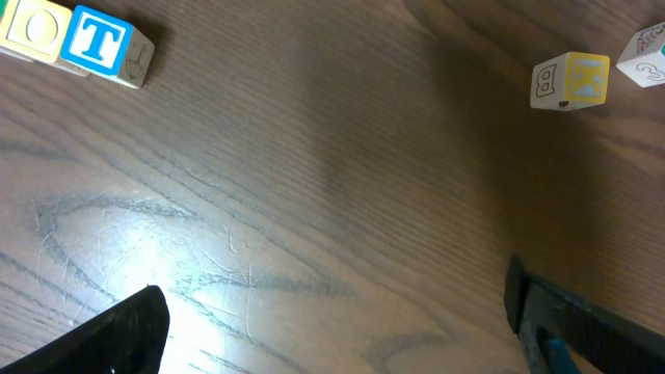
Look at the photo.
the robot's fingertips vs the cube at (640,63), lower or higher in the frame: lower
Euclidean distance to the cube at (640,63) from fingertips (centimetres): 27.9
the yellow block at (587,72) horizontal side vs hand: right
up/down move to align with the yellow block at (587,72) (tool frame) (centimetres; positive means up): 4.9
